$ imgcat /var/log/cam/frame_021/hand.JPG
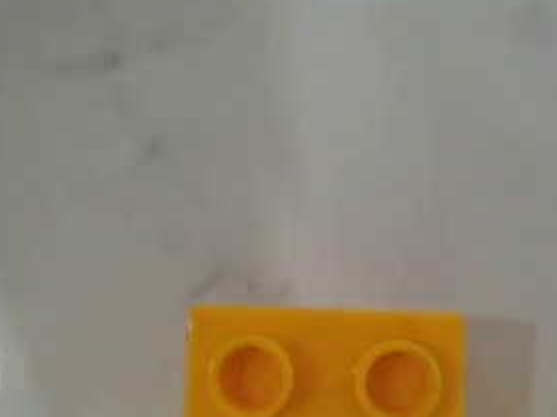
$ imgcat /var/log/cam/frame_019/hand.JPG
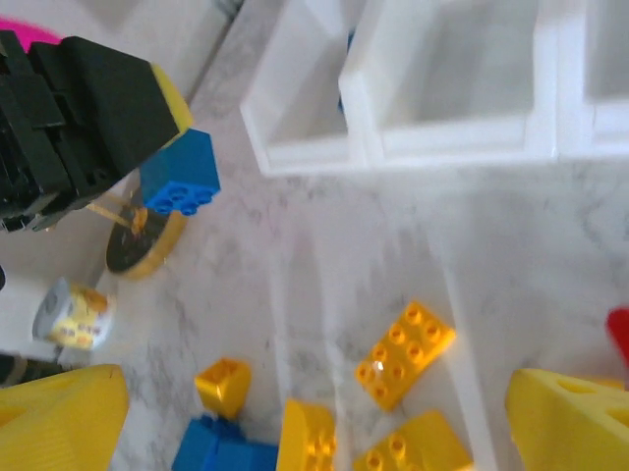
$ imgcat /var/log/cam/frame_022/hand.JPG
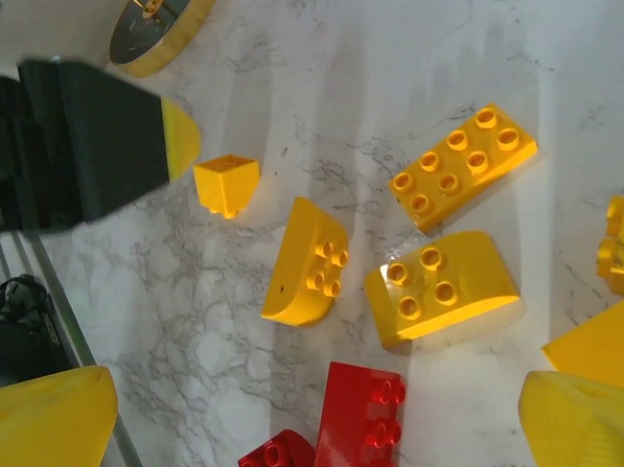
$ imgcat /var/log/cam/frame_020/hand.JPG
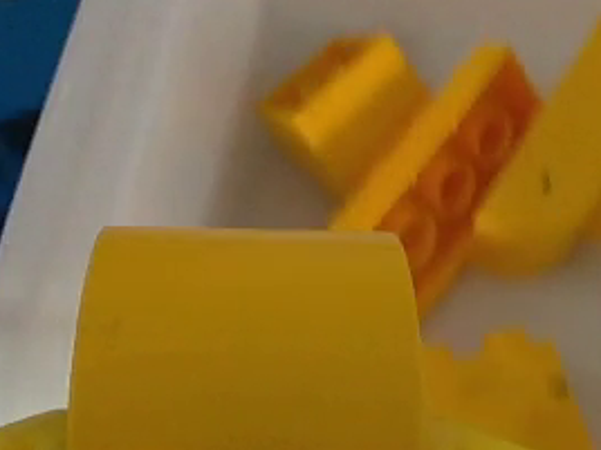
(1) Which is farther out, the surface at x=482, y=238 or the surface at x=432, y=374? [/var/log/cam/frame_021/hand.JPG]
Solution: The surface at x=482, y=238
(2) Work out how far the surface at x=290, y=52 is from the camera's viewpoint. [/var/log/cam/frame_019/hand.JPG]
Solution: 14.5 inches
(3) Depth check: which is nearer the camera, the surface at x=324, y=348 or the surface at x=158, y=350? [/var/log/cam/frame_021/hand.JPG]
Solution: The surface at x=324, y=348
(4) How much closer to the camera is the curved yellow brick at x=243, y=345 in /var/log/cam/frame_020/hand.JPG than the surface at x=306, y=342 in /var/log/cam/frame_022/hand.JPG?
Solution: 5.4 inches
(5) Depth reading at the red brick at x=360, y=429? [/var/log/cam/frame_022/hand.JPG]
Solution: 6.1 inches
